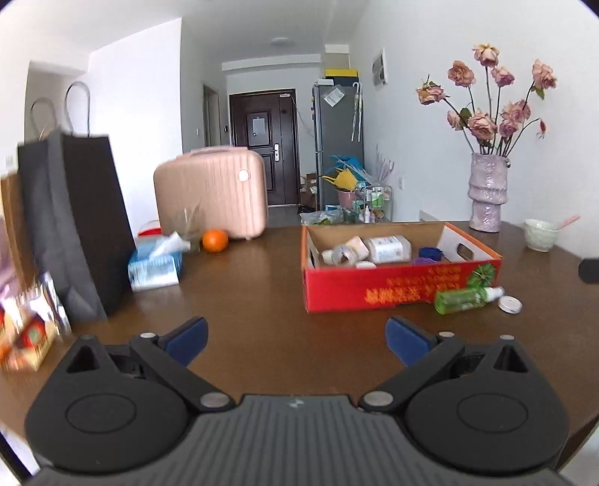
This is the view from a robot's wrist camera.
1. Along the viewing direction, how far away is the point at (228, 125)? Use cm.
Close to 445.7 cm.
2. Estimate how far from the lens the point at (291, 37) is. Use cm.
Roughly 305.9 cm.
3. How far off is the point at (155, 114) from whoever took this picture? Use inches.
95.9 in.
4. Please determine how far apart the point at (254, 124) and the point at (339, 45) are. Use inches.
It comes to 82.7 in.
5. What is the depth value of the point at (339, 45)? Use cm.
I'd estimate 311.5 cm.
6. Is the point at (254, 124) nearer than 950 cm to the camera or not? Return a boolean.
true
